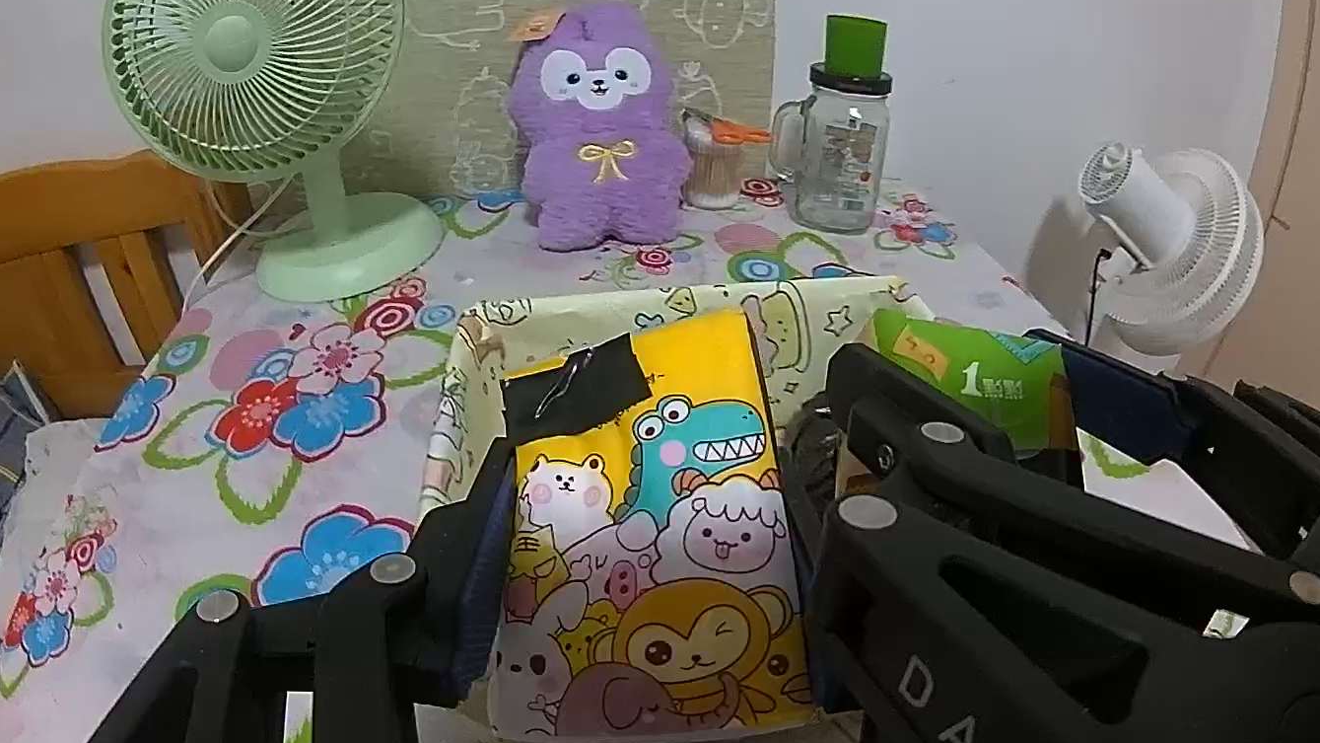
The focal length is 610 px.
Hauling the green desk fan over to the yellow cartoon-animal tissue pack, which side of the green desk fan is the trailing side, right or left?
left
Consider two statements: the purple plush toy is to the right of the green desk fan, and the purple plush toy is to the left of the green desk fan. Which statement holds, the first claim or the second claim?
the first claim
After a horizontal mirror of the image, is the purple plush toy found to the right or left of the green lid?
right
